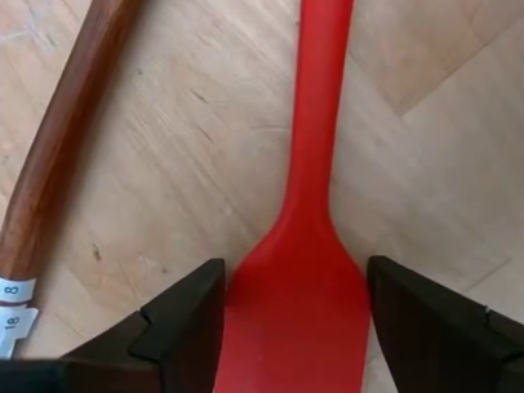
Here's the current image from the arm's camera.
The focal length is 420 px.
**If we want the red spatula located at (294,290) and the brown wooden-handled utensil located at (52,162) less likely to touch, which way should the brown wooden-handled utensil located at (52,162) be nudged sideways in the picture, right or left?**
left

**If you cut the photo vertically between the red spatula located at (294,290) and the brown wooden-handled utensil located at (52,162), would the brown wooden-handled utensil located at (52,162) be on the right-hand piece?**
no

